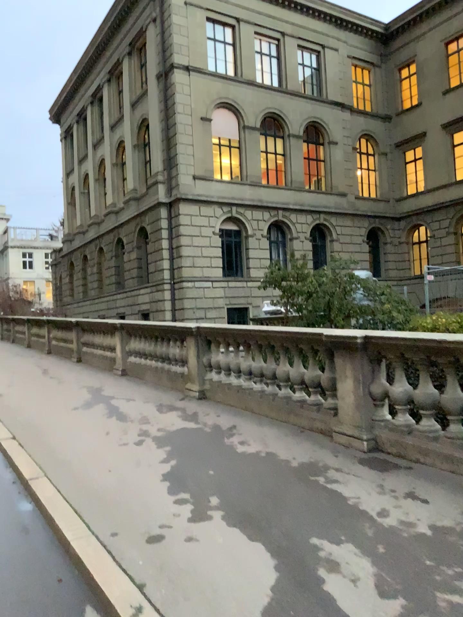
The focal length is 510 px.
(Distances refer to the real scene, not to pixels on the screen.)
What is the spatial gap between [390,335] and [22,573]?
322cm

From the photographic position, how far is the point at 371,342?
15.1ft

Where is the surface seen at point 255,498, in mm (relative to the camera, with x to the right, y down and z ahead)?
(177, 1388, 3617)

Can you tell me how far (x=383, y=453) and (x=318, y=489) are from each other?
0.96 meters

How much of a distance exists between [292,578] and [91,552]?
118 cm

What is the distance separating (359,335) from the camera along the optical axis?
4645 millimetres

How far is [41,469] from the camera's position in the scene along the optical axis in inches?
178

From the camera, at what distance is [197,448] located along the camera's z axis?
190 inches

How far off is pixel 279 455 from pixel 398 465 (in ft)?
3.25

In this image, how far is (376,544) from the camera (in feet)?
9.52

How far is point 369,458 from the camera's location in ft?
14.3

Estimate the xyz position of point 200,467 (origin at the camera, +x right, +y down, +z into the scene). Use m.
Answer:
(-0.25, 1.39, 4.30)

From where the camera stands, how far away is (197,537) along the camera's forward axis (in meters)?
3.10

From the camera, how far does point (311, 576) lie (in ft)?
8.62

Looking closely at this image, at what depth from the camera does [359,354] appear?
4.72 metres

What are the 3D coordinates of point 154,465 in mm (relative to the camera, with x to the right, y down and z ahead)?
(-654, 1405, 4418)
